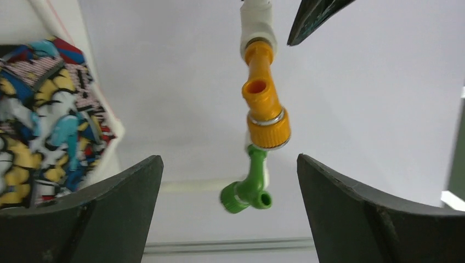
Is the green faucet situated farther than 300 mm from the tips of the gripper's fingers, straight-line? no
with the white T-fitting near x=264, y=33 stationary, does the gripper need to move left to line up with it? no
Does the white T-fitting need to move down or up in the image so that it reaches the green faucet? down
